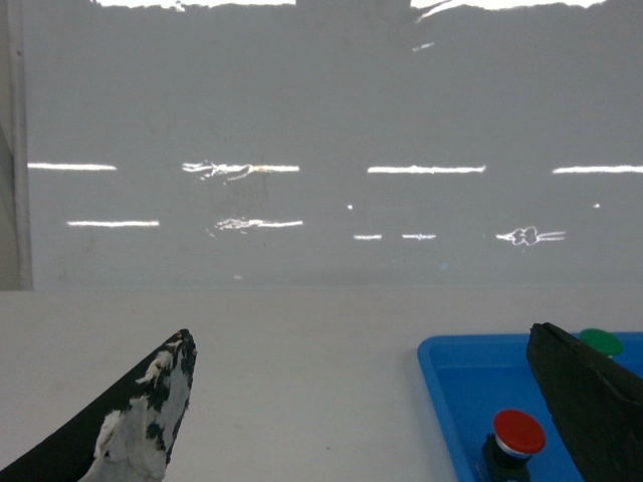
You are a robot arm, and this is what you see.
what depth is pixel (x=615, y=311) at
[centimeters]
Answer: 57.8 centimeters
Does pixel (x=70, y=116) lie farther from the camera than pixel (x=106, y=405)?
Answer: yes
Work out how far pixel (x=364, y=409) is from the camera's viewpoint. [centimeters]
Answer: 42.4 centimeters
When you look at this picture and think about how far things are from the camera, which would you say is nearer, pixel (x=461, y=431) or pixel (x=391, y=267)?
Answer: pixel (x=461, y=431)
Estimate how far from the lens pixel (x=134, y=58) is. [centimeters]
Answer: 57.9 centimeters
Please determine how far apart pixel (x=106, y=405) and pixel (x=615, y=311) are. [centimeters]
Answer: 67.7 centimeters
